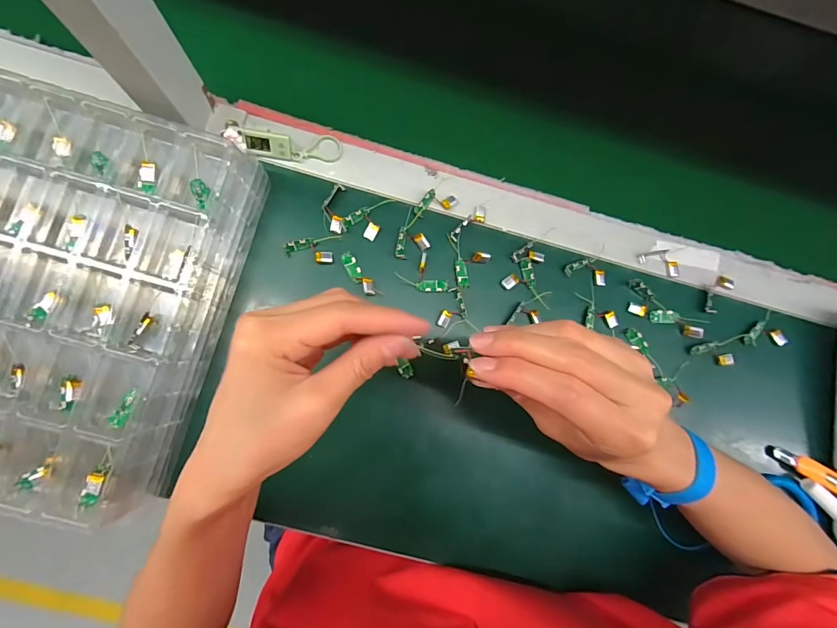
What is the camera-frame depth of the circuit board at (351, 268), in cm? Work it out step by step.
Edges: (345, 253), (359, 283)
Physical size parallel to the image plane ≈ 3.1 cm
Size in pixels = sqrt((359 - 345)^2 + (283 - 253)^2) = 33 px
Focal length ≈ 400 px
Depth = focal length * physical size / size in pixels = 400 * 3.1 / 33 = 37.6 cm
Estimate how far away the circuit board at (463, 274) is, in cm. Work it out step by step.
Edges: (459, 257), (463, 288)
Physical size parallel to the image plane ≈ 2.9 cm
Size in pixels = sqrt((463 - 459)^2 + (288 - 257)^2) = 31 px
Depth = focal length * physical size / size in pixels = 400 * 2.9 / 31 = 37.4 cm
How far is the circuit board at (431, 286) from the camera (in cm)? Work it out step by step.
Edges: (415, 286), (448, 286)
Physical size parallel to the image plane ≈ 3.0 cm
Size in pixels = 448 - 415 = 33 px
Depth = focal length * physical size / size in pixels = 400 * 3.0 / 33 = 36.4 cm
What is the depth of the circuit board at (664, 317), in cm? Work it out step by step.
Edges: (648, 316), (680, 318)
Physical size parallel to the image plane ≈ 3.1 cm
Size in pixels = sqrt((680 - 648)^2 + (318 - 316)^2) = 32 px
Depth = focal length * physical size / size in pixels = 400 * 3.1 / 32 = 38.8 cm
